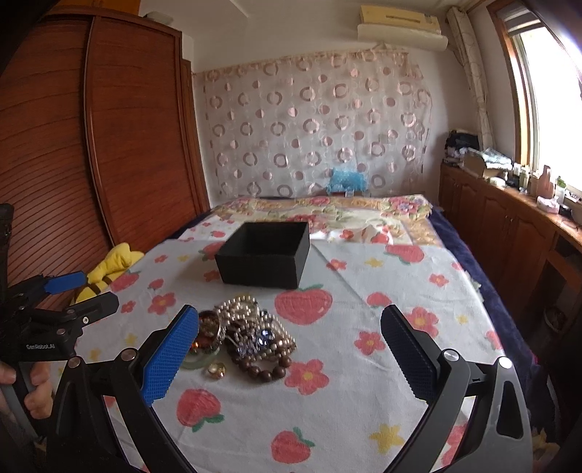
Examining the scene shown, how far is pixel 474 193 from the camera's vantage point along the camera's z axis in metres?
1.23

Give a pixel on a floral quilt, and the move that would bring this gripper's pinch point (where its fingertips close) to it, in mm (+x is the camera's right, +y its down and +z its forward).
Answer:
(327, 215), offset (220, -214, 1182)

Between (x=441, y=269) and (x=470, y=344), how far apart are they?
0.530ft

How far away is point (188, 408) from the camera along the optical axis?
16.5 centimetres

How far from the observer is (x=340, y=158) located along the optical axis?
79.27 inches

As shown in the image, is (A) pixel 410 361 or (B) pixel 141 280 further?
(B) pixel 141 280

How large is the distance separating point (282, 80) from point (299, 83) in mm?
165

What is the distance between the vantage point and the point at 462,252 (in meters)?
0.80

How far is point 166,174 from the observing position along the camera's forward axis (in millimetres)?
1107

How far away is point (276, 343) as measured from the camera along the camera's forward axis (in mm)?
228

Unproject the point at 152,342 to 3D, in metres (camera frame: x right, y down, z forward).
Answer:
(-0.055, 0.039, 0.071)

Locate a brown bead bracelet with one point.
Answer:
(266, 374)

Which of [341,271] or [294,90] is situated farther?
[294,90]

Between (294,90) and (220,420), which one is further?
(294,90)

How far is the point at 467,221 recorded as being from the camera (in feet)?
4.47

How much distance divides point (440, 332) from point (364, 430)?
0.15 metres

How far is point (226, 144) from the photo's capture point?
211.1 centimetres

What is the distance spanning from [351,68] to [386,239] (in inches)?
70.30

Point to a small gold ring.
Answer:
(216, 369)

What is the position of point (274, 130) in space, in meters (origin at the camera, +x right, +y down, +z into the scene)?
(-0.156, -1.113, 1.966)

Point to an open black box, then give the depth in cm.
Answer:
(263, 258), 31.2 cm

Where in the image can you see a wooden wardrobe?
[73,145]
